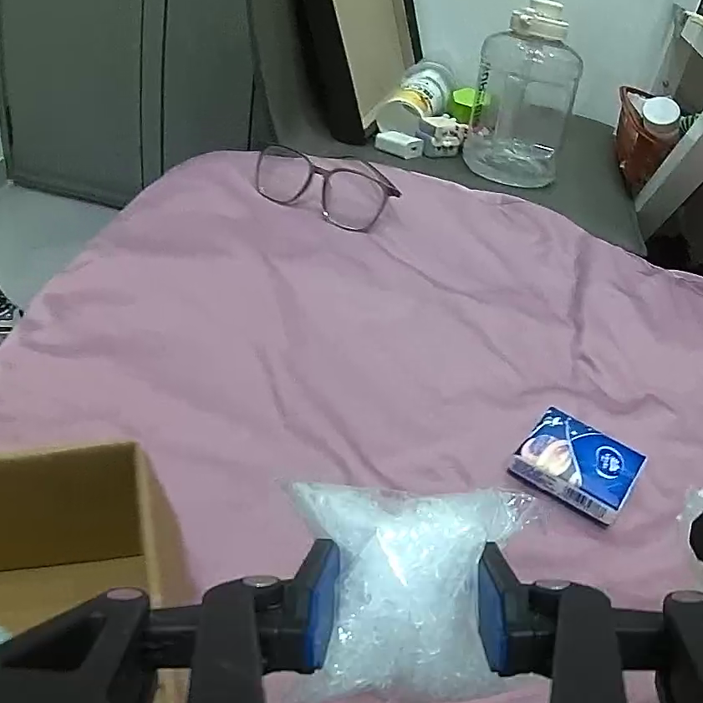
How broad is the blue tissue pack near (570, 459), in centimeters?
approximately 7.0 centimeters

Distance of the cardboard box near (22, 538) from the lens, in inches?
approximately 9.8 inches

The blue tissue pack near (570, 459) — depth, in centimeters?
approximately 36.5 centimeters

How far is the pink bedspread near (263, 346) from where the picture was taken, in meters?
approximately 0.401 meters

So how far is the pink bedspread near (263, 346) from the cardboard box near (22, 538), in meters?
approximately 0.203 meters

